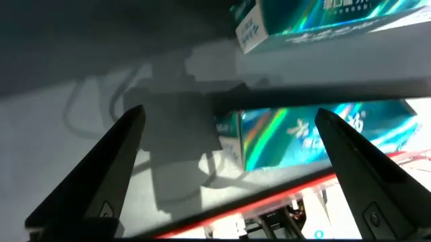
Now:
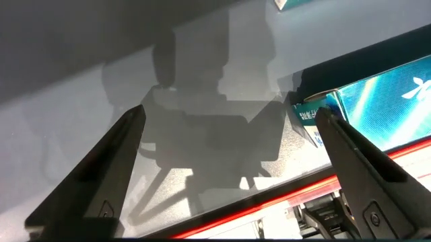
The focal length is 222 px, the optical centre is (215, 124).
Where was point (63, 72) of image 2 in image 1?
[13, 87]
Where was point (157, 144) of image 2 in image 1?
hidden
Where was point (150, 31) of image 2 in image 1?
[111, 58]
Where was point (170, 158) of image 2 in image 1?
hidden
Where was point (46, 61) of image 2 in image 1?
out of view
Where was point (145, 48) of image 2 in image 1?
[104, 73]
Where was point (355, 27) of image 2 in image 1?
[292, 77]
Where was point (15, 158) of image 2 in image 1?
out of view
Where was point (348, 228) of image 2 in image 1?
[286, 225]
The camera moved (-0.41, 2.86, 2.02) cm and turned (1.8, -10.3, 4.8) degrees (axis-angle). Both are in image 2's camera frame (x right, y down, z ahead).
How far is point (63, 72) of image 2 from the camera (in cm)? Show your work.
Same point in image 1: (13, 87)
Lens distortion: small
With the camera's turn undone = (13, 87) rotated by (-1.8, 10.3, -4.8) degrees = (75, 112)
Shift in y = 112 − 72 = 40 px
Pixels from centre = 112 − 124 = -12 px
Depth = (focal length × move down − pixels from centre × move ahead) ÷ shift = (222 × 2.86 − (-12) × 2.02) ÷ 40 = (634.92 − (-24.24)) ÷ 40 = 659.16 ÷ 40 = 16.5 cm
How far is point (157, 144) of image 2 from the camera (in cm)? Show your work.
Same point in image 1: hidden, so can't triangulate
Depth ≈ 16.4 cm
